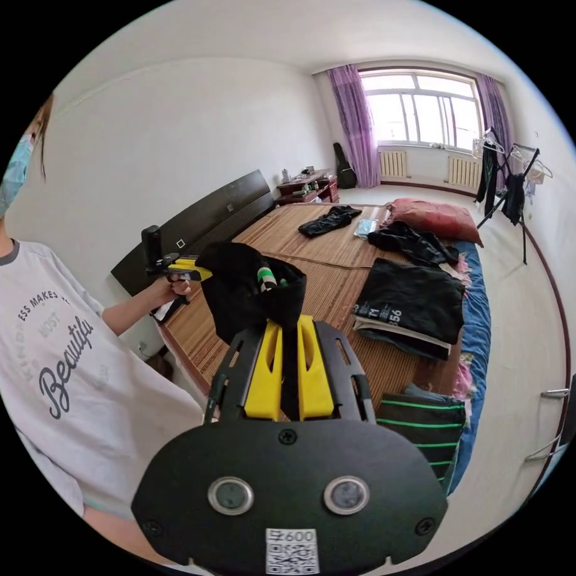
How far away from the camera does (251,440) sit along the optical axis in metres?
0.040

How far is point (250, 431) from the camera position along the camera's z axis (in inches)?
1.68

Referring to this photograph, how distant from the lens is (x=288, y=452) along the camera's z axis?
37 mm

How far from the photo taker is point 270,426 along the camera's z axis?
0.145 feet

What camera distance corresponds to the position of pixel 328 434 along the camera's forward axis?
4.1 cm

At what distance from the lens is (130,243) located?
1225 millimetres

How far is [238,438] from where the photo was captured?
4.0 cm
